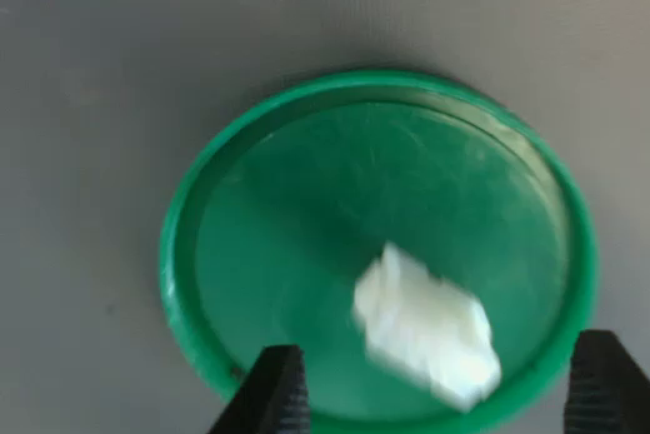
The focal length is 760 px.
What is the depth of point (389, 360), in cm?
15.5
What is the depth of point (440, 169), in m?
0.147
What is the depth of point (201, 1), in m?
0.136
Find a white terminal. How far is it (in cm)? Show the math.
Pixel: (425, 325)
Edges: (355, 285), (500, 378)
Apparent span = √((500 − 355)² + (378 − 285)²) = 172 px
True span ≈ 3.6 cm
Distance from the camera = focal length × true span / apparent span = 760 × 3.6 / 172 = 15.9 cm
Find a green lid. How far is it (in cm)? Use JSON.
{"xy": [375, 175], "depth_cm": 14.8}
